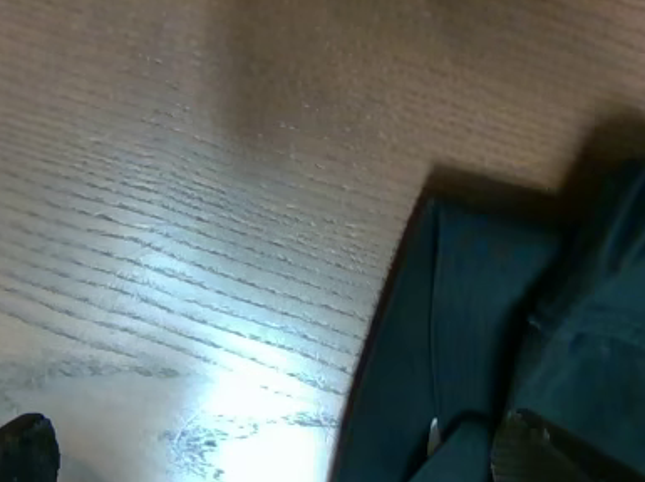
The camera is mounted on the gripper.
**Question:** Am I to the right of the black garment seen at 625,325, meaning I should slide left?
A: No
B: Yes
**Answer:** A

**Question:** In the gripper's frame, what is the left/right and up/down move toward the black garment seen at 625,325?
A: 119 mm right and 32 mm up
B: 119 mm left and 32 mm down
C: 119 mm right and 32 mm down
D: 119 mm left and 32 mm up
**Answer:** C

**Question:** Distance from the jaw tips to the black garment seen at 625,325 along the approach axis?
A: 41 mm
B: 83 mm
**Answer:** B

